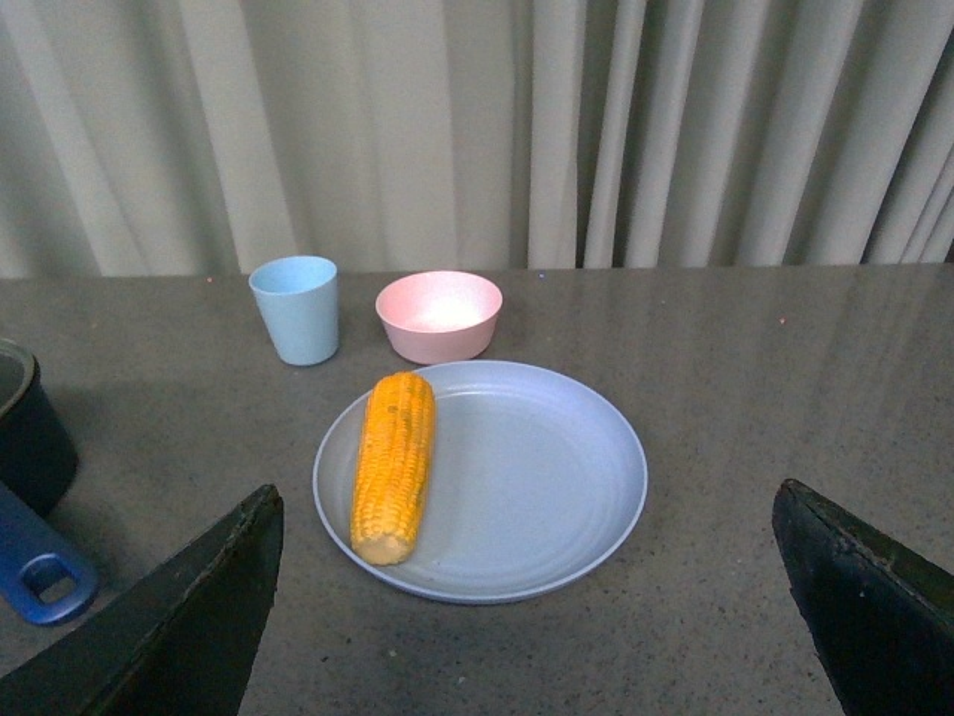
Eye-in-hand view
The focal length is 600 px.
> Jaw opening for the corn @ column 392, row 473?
About 4.6 centimetres, judging by the image.
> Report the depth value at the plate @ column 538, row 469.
Roughly 42.7 centimetres.
